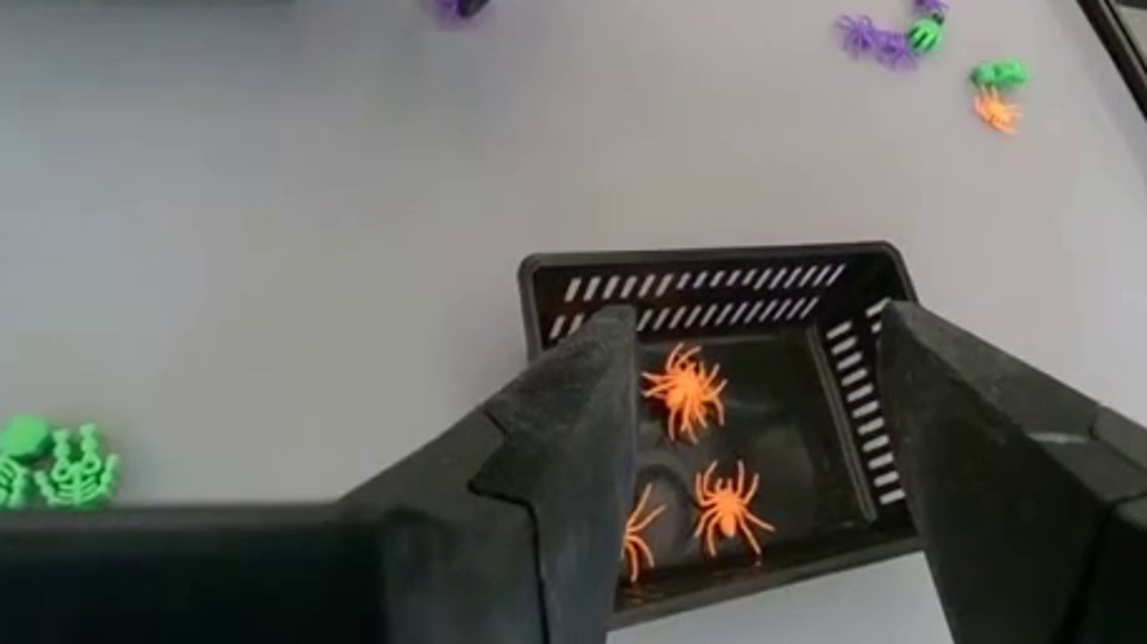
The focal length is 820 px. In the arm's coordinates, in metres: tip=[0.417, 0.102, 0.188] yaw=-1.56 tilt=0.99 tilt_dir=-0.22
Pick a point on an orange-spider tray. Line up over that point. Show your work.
Orange-spider tray: pixel (720, 281)
Spot straight below the gripper: (521, 591)
Gap right in the image ≈ 0.054 m
Gap up in the image ≈ 0.101 m
Image right, in the arm's axes = (cos(yaw), sin(yaw)) = (cos(-1.56), sin(-1.56)) = (0.011, -1.000)
Image up, in the arm's axes = (-sin(yaw), cos(yaw)) = (1.000, 0.011)
Move = gap right × image right + gap up × image up = 0.054 × (0.011, -1.000) + 0.101 × (1.000, 0.011) = (0.102, -0.053) m
New position = tip + move = (0.417, 0.102) + (0.102, -0.053) = (0.519, 0.049) m
Distance to move = √(0.102² + (-0.053)²) = 0.115 m
Lined up to begin with (within 0.02 m)? 0.115 ≥ 0.02, so no
